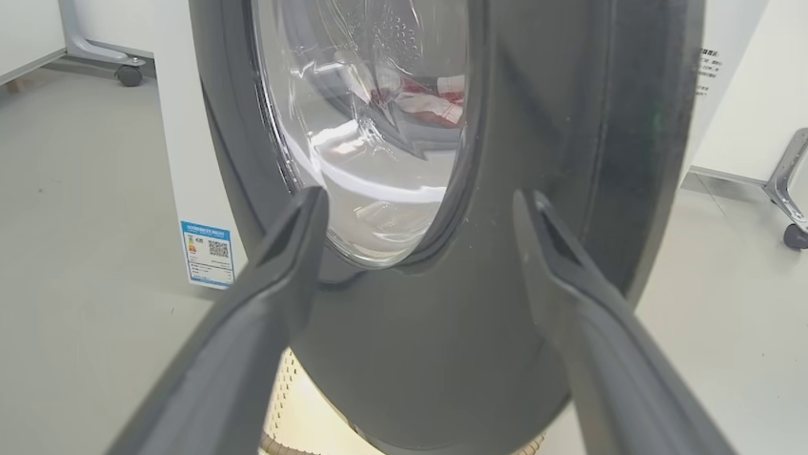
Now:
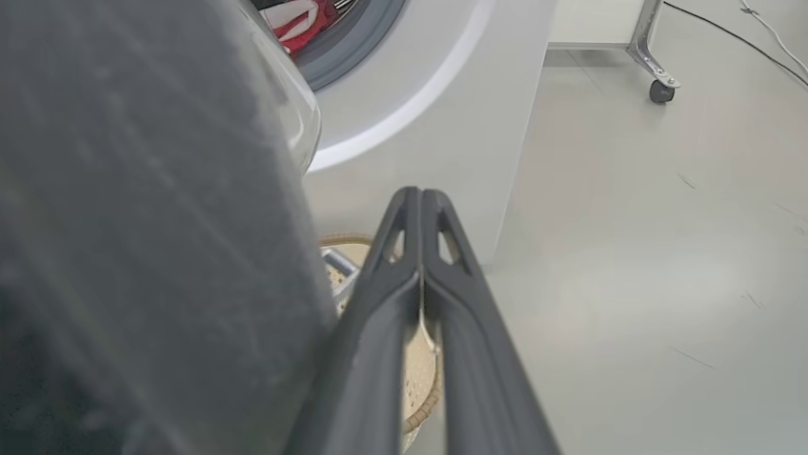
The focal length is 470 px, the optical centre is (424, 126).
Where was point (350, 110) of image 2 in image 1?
hidden
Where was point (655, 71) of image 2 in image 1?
[793, 214]
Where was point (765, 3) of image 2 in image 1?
out of view
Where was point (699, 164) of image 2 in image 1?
out of view
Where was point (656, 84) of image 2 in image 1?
[792, 228]
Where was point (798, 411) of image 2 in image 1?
out of view
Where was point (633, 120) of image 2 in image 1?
[761, 260]
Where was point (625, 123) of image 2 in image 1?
[753, 261]
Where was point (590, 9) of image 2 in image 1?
[728, 138]
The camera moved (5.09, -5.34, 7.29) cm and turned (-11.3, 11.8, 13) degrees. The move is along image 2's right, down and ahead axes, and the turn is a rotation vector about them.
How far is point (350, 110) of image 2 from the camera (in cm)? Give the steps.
Same point in image 1: hidden, so can't triangulate
Depth by eye ≈ 44.3 cm
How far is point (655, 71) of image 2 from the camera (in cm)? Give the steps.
Same point in image 1: (793, 214)
Lens distortion: too large to triangulate
Depth by eye ≈ 107.6 cm
